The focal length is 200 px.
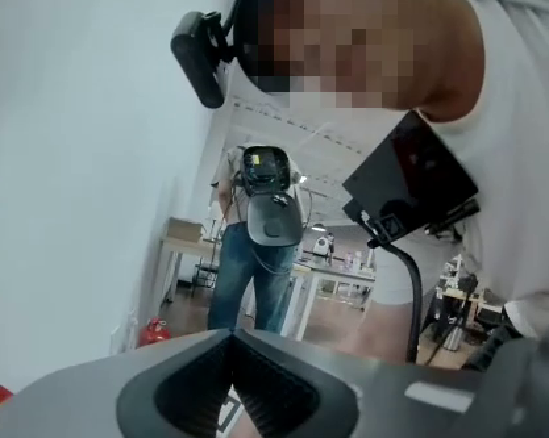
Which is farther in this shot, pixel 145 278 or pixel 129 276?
pixel 145 278

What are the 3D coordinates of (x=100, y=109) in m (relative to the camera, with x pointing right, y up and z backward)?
(-0.299, 0.209, -0.254)

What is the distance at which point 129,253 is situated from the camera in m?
0.571

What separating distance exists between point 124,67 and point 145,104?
171 millimetres

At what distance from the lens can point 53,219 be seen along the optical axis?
0.191 meters

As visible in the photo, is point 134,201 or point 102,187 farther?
point 134,201

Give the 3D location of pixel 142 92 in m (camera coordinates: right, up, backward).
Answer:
(-0.318, 0.335, -0.397)

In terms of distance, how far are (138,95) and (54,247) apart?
1.313 feet

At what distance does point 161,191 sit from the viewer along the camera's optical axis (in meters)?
0.859

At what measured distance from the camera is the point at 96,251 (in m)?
0.343

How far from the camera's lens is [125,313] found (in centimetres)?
58.3

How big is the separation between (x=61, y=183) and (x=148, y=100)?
1.219ft

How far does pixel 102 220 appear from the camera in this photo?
35.2 centimetres

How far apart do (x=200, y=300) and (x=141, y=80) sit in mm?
2391

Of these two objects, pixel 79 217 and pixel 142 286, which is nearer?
pixel 79 217

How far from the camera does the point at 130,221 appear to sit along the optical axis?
54.1cm

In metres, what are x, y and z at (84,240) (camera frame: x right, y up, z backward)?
(-0.377, -0.035, -0.289)

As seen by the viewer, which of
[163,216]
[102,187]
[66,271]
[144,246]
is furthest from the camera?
[163,216]

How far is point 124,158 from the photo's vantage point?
1.324ft

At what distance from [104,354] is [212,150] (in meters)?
2.534

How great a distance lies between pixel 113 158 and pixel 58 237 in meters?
0.222

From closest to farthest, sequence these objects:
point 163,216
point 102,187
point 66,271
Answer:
point 66,271
point 102,187
point 163,216

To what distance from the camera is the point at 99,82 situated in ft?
0.730
